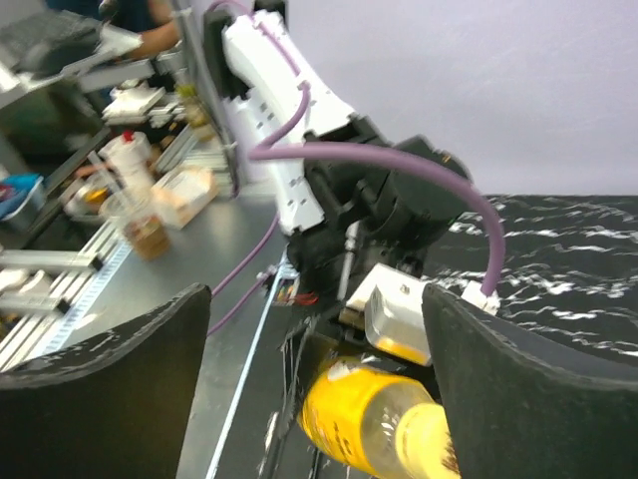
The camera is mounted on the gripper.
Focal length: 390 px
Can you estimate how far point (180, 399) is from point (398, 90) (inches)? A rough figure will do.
28 inches
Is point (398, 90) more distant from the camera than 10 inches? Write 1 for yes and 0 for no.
1
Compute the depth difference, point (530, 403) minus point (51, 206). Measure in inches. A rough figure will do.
-66 inches
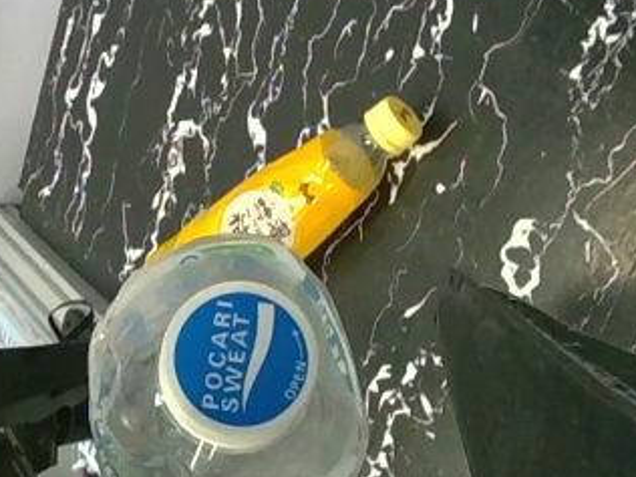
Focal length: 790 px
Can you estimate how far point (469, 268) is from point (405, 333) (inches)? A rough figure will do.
2 inches
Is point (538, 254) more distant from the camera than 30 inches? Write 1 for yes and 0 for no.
0
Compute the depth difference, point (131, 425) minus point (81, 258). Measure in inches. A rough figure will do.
-22 inches
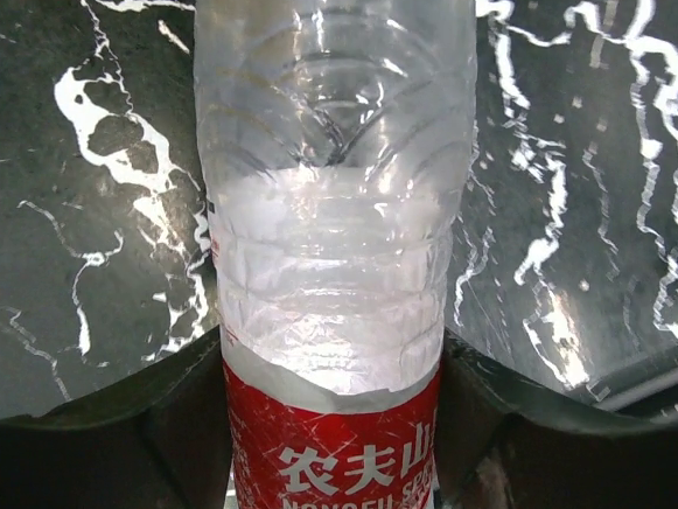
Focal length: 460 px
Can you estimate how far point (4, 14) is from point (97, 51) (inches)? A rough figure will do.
1 inch
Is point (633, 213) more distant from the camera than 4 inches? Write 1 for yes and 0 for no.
1
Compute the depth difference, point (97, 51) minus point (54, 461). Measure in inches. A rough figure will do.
3 inches
